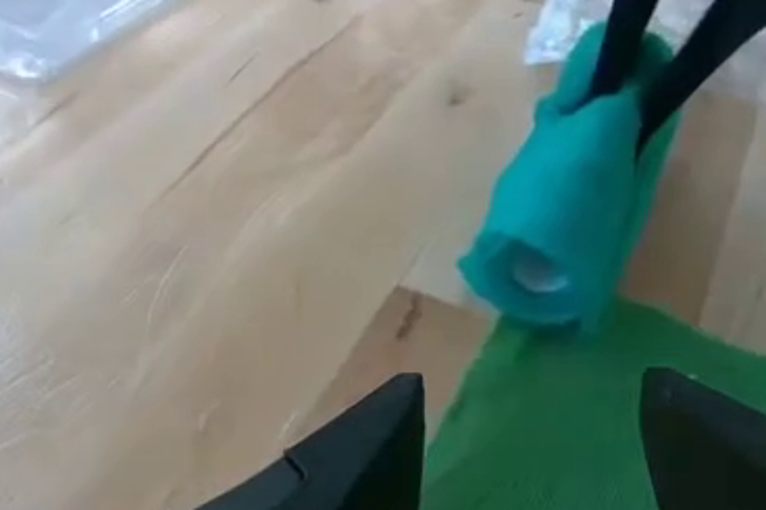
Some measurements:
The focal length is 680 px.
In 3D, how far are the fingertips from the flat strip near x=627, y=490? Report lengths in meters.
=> 0.073
